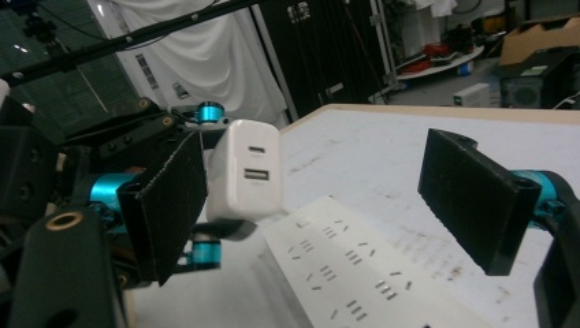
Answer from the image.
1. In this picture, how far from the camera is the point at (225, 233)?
~5.7 inches
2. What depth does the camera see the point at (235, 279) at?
~12.4 inches
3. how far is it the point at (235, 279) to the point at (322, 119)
~17.8 inches
